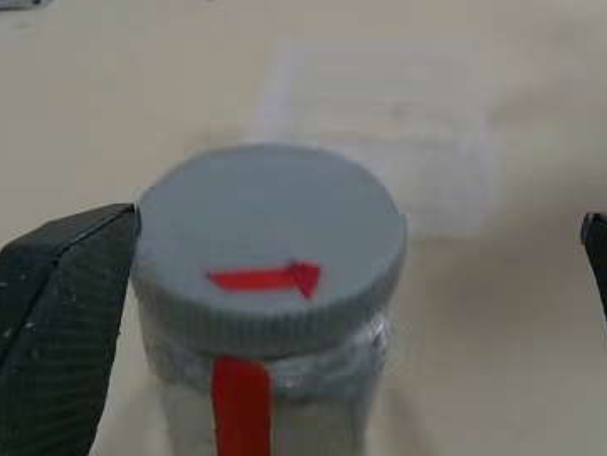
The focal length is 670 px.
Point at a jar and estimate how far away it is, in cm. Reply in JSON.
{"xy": [264, 357], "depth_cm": 9.3}
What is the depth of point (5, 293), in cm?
6.9
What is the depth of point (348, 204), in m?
0.11
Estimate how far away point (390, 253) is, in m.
0.10
